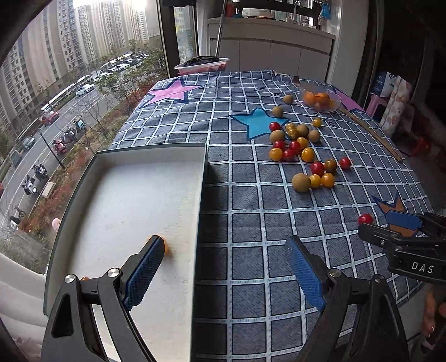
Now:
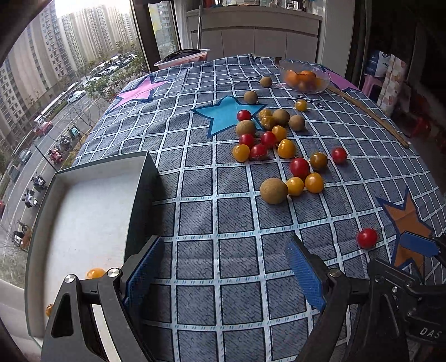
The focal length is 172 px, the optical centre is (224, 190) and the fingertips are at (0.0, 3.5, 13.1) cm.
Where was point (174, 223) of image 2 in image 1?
[228, 201]
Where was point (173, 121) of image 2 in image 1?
[215, 123]
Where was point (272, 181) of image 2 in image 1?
[301, 175]
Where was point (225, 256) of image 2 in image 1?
[269, 225]
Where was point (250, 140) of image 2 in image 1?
[282, 145]
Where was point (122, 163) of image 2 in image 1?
[176, 151]
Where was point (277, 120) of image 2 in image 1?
[300, 133]
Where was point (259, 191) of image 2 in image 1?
[290, 182]
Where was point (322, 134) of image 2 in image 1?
[332, 146]
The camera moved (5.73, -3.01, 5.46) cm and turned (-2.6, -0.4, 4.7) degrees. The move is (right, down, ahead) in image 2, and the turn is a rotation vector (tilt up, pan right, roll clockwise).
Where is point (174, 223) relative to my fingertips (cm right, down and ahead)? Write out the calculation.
Same point in image 1: (228, 201)
Lens distortion: small
Without the rotation = (228, 201) rotated by (2.6, 0.4, -4.7) degrees = (230, 193)
Disparity in x = 230 - 174 = 56 px
Pixels from centre = 230 - 224 = 6 px
Depth = (focal length * move right - pixels from centre * move ahead) / disparity = (172 * 5.73 - 6 * 5.46) / 56 = (985.56 - 32.76) / 56 = 952.8 / 56 = 17.0 cm
Right of the camera ~ -5.2 cm
Down from the camera ~ 3.4 cm
From the fingertips = (right, down, depth) - fingertips = (-5.2, 3.4, 17.0) - (0.0, 3.5, 13.1) = (-5.2, -0.1, 3.9) cm
Between the fingers? no
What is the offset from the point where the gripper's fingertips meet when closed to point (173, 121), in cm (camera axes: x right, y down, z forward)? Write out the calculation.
Same point in image 1: (215, 123)
Lens distortion: too large to triangulate
Depth by eye ~ 26.0 cm
Right of the camera ~ -8.5 cm
Down from the camera ~ -11.4 cm
From the fingertips = (right, down, depth) - fingertips = (-8.5, -11.4, 26.0) - (0.0, 3.5, 13.1) = (-8.5, -14.9, 12.9) cm
Between the fingers? no
